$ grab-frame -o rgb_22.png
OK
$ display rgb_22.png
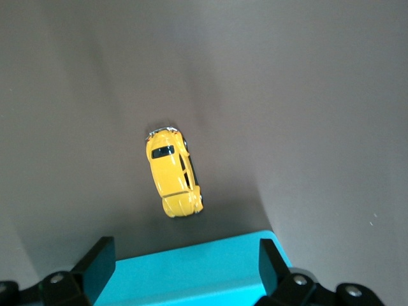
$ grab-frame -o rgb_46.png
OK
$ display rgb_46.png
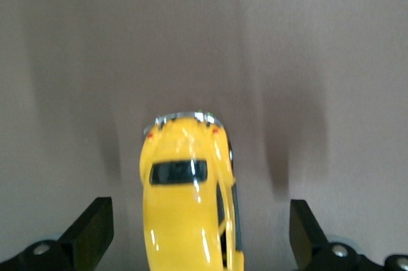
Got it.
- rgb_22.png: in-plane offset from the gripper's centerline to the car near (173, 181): Left 2.3 centimetres and up 1.7 centimetres
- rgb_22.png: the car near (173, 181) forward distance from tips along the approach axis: 11.0 centimetres
